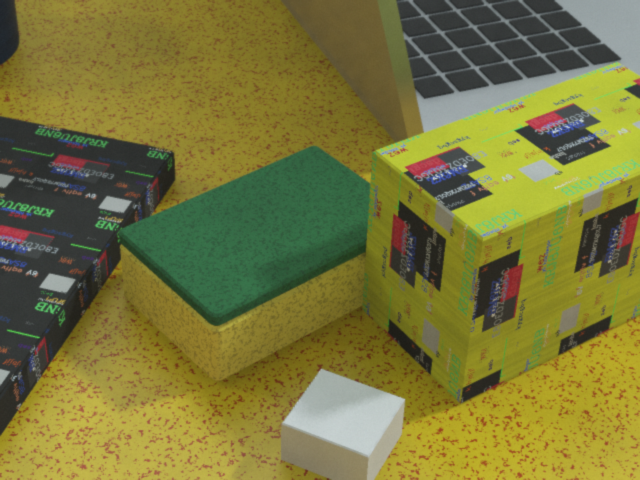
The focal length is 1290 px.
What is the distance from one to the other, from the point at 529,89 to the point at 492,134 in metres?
0.161

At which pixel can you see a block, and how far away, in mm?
(342, 428), 437 mm

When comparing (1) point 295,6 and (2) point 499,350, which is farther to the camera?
(1) point 295,6

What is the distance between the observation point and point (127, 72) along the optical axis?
65.3 cm

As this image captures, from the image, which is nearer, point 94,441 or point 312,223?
point 94,441

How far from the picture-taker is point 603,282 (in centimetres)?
48.6

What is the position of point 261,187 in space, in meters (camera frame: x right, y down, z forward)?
(-0.024, -0.021, 0.519)

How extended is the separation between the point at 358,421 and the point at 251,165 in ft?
0.606

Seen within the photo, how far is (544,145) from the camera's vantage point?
1.547ft

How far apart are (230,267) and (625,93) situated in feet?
0.552

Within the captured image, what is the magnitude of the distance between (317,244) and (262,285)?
0.032m

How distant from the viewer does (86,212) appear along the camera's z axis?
1.750ft

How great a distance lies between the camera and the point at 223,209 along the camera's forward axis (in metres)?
0.507

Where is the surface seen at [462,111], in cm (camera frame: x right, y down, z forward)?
(6.8, -6.1, 61.1)

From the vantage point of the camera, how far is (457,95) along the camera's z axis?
0.622 meters

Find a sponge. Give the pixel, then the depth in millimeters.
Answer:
(252, 261), 482 millimeters

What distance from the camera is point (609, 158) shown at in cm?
46.6

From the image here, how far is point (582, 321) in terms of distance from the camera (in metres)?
0.492

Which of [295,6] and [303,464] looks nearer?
[303,464]
